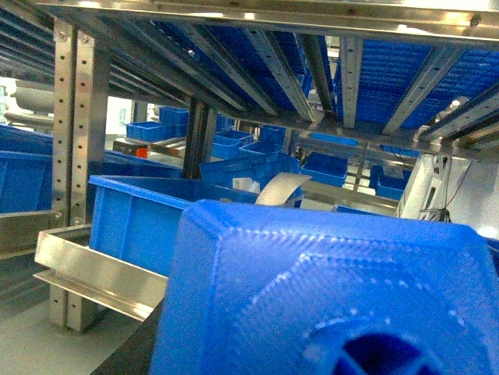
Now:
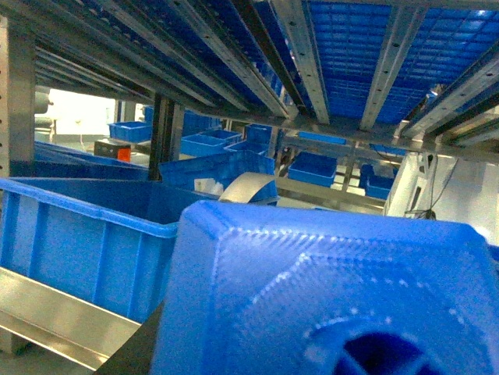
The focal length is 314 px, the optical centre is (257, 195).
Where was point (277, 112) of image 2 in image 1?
[305, 117]
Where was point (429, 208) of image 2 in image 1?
[444, 207]
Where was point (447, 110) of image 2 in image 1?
[470, 119]
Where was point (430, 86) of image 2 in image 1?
[454, 97]
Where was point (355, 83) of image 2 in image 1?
[385, 93]
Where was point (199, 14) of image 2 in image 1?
[267, 39]
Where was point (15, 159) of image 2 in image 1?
[91, 160]
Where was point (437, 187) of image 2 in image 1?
[451, 187]
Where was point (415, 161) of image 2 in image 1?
[430, 162]
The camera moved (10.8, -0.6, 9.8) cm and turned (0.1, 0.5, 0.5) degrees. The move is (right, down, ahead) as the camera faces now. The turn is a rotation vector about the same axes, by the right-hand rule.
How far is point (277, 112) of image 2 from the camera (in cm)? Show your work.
In image 1: (305, 117)
Lens distortion: small
With the camera's turn undone = (305, 117) rotated by (-0.1, -0.5, -0.5) degrees = (302, 117)
Disparity in x = 302 - 277 = 25 px
Pixels from centre = 302 - 257 = 45 px
Depth = (focal length · move right - pixels from centre · move ahead) / disparity = (314 · 10.8 - 45 · 9.8) / 25 = (3391.2 - 441) / 25 = 2950.2 / 25 = 118.0 cm
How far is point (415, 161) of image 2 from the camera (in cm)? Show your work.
In image 1: (430, 162)
Lens distortion: small
With the camera's turn undone = (430, 162) rotated by (-0.1, -0.5, -0.5) degrees = (426, 161)
Disparity in x = 426 - 415 = 11 px
Pixels from centre = 426 - 257 = 169 px
Depth = (focal length · move right - pixels from centre · move ahead) / disparity = (314 · 10.8 - 169 · 9.8) / 11 = (3391.2 - 1656.2) / 11 = 1735 / 11 = 157.7 cm
